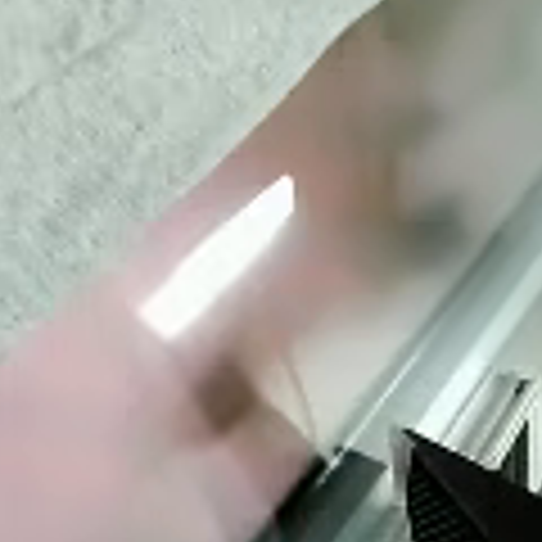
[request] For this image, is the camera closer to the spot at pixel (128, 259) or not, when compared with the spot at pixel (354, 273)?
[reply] yes
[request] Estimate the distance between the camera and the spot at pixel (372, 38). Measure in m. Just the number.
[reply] 0.533
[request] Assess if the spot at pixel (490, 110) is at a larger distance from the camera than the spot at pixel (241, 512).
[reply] yes
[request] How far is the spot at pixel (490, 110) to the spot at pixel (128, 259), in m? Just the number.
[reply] 0.380
